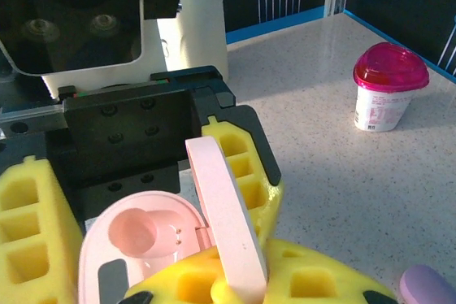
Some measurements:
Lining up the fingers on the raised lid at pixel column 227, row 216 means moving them 1 centimeter to the left and 2 centimeters up.
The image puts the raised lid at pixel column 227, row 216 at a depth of 7 centimeters.
